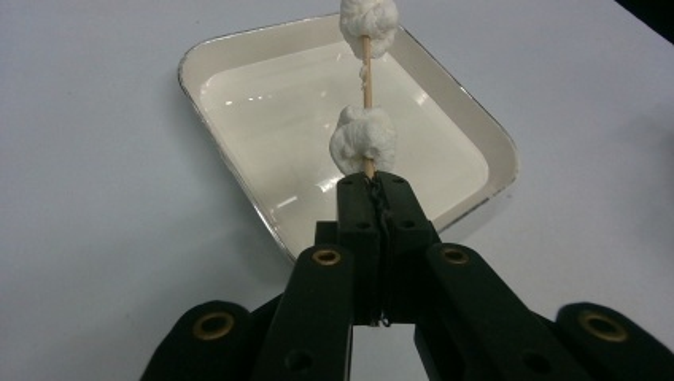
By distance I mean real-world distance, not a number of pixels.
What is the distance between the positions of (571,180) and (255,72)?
21.3 cm

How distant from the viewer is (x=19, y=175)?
147mm

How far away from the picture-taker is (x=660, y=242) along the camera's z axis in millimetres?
215

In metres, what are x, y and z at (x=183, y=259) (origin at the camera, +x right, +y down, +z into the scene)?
(-0.065, 0.029, 0.145)

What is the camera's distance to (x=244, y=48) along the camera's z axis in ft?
0.651

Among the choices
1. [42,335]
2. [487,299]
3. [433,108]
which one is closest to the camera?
[487,299]

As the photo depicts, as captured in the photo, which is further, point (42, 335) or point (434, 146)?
point (434, 146)

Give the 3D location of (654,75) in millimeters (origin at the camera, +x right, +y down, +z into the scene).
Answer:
(298, -109, 322)

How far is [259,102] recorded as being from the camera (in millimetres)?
195

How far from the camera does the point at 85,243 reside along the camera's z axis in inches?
5.47

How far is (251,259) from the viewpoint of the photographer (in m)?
0.151

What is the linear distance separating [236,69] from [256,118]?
38mm

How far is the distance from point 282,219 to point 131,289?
2.63 inches

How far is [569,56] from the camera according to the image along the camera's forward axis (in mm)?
304

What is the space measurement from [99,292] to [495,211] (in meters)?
0.194

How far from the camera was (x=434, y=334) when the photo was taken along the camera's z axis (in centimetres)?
6.9

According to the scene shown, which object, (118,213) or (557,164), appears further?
(557,164)

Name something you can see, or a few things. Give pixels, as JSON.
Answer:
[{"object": "thin wooden skewer", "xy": [366, 72]}]
